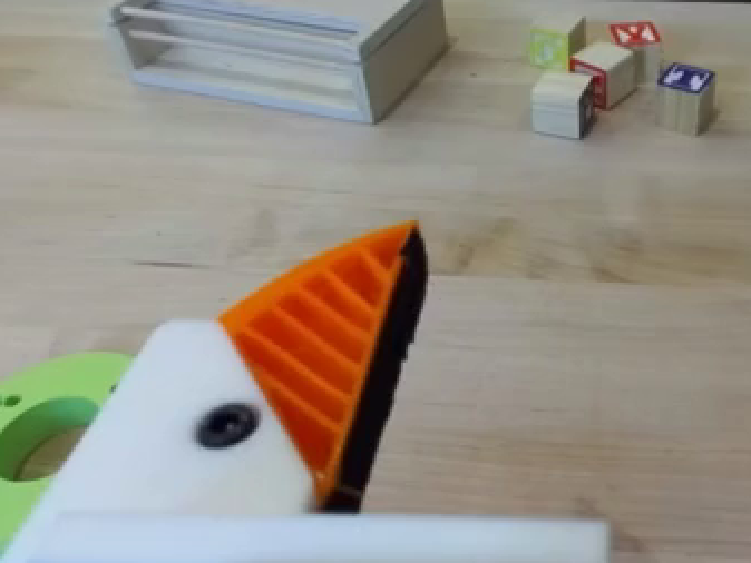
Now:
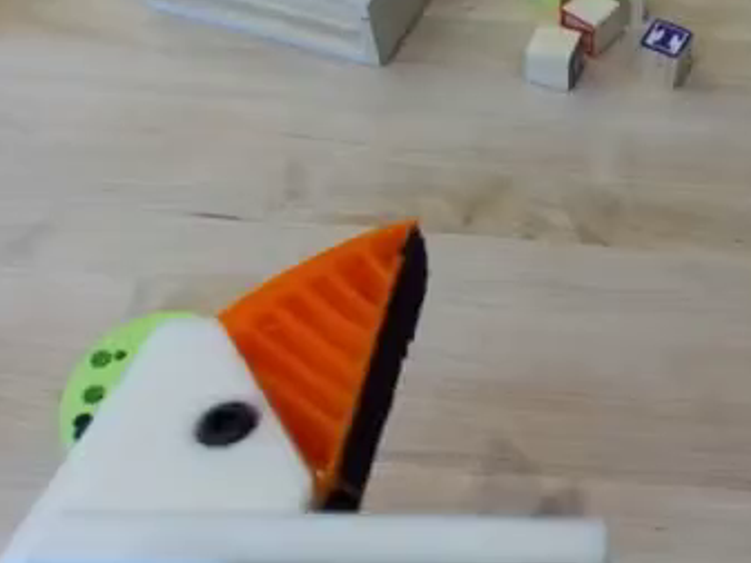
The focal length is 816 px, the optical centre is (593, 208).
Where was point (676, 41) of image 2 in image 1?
[697, 80]
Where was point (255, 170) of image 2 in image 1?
[220, 219]
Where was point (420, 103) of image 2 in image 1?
[413, 154]
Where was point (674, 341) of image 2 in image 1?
[719, 383]
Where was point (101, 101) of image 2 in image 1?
[61, 161]
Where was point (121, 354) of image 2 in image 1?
[13, 400]
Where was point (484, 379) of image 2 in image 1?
[477, 431]
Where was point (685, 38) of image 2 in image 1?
[706, 79]
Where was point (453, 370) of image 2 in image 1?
[438, 422]
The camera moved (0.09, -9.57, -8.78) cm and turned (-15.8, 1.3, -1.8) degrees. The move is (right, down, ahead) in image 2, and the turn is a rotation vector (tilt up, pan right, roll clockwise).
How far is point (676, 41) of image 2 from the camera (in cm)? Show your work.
Same point in image 1: (697, 80)
Lens distortion: small
Corrected for the turn = (697, 80) rotated by (15.8, -1.3, 1.8) degrees = (694, -163)
Parallax in y = -163 - 41 = -204 px
Pixels from centre = -163 - 208 = -371 px
Depth = (focal length × move down - pixels from centre × move ahead) / parallax = (816 × (-9.57) - (-371) × (-8.78)) / (-204) = (-7809.12 - 3257.38) / (-204) = -11066.5 / (-204) = 54.2 cm
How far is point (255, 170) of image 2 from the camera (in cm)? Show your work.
Same point in image 1: (220, 219)
Lens distortion: small
Corrected for the turn = (220, 219) rotated by (15.8, -1.3, 1.8) degrees = (186, -25)
Parallax in y = -25 - 170 = -195 px
Pixels from centre = -25 - 208 = -233 px
Depth = (focal length × move down - pixels from centre × move ahead) / parallax = (816 × (-9.57) - (-233) × (-8.78)) / (-195) = (-7809.12 - 2045.74) / (-195) = -9854.86 / (-195) = 50.5 cm
